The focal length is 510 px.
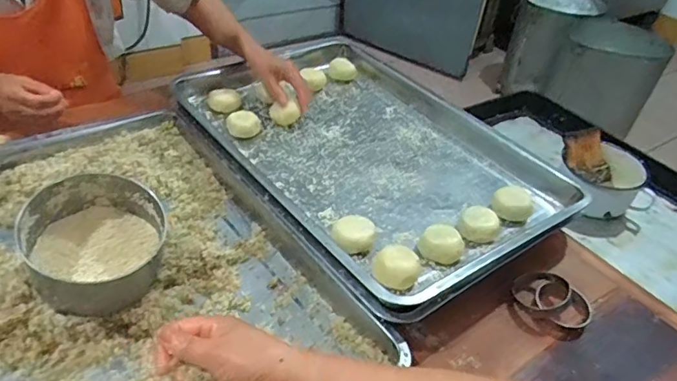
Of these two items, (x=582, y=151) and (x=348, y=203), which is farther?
(x=582, y=151)

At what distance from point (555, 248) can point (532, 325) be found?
14.5cm

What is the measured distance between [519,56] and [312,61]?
1.478 metres

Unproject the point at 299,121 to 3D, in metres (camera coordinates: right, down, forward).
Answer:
(-0.067, -0.118, 0.862)

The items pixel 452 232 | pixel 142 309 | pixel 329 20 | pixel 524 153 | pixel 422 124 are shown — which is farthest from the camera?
pixel 329 20

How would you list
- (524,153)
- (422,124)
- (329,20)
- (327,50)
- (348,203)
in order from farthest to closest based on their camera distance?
1. (329,20)
2. (327,50)
3. (422,124)
4. (524,153)
5. (348,203)

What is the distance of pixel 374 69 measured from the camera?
0.981 metres

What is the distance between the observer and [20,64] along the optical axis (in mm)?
842

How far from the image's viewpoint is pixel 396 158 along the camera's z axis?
2.628ft

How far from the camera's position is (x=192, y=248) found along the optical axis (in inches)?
24.40

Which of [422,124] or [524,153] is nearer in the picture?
[524,153]

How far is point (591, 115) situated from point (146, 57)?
1802 millimetres

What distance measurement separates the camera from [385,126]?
0.871 meters

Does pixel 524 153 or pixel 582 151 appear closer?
pixel 524 153

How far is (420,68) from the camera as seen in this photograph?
2506mm

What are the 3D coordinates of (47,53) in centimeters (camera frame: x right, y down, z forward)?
(-49.2, -23.2, 85.7)

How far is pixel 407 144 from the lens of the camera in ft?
2.733

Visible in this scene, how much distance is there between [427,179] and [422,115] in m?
0.172

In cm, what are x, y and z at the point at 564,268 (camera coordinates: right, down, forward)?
(31.0, 10.8, 69.5)

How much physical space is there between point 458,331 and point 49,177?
0.583 meters

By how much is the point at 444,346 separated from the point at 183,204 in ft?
1.315

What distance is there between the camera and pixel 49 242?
22.28 inches

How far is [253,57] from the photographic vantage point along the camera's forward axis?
83.9cm
